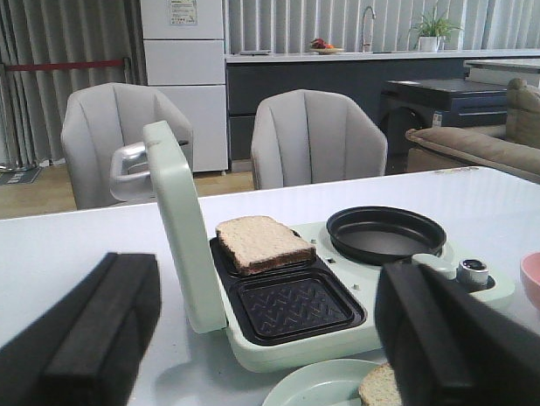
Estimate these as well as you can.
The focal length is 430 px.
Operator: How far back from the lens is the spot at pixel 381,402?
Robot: 406mm from the camera.
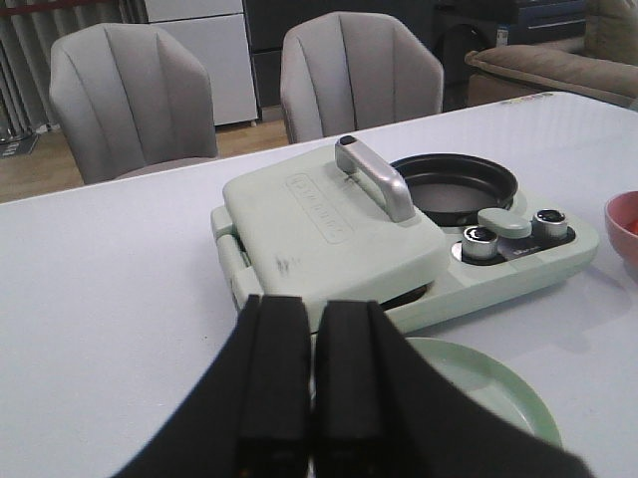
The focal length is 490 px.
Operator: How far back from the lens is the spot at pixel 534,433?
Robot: 364mm from the camera.
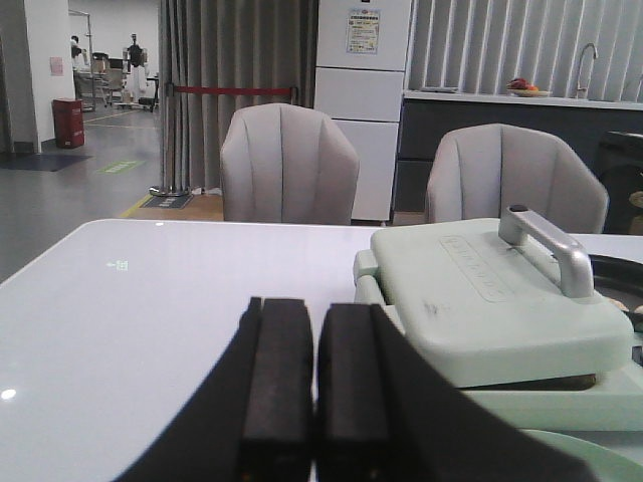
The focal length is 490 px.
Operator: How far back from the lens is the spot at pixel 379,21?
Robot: 3104mm from the camera.
